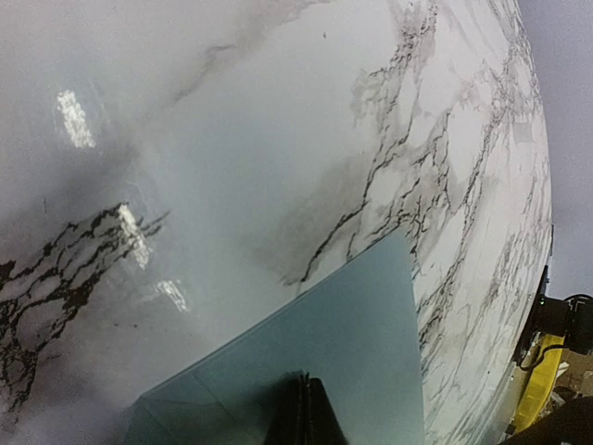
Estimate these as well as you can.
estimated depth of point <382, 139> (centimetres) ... 11.2
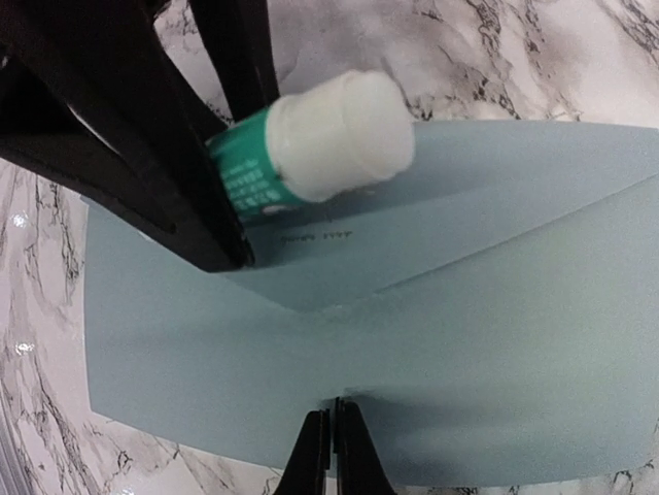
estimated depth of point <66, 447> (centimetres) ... 13.4
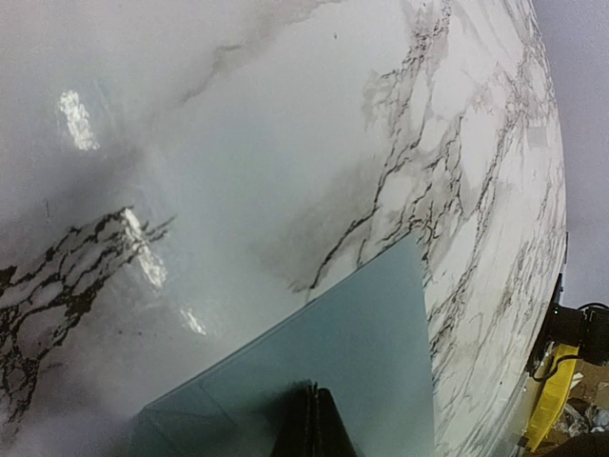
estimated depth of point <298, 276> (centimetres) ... 9.1
